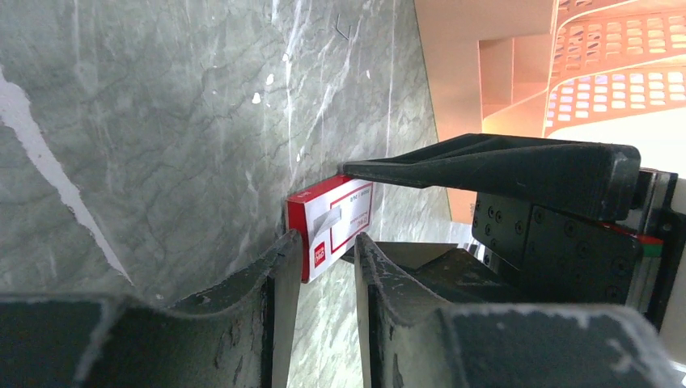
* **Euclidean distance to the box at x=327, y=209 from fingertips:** 1.7 centimetres.
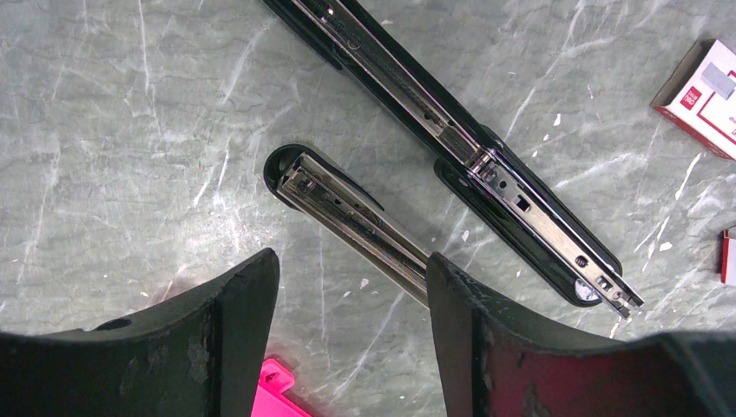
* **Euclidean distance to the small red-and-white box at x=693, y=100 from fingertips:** 20.7 centimetres.
